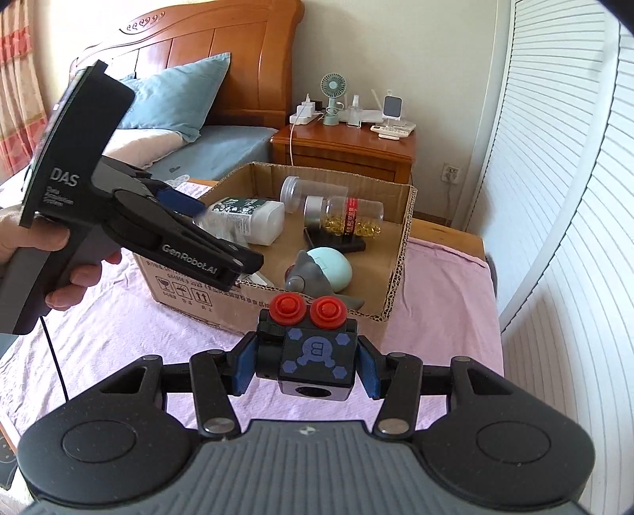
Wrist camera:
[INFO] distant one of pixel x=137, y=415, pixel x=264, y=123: pixel x=264, y=123
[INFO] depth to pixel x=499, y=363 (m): 0.251
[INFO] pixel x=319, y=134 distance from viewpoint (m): 0.938
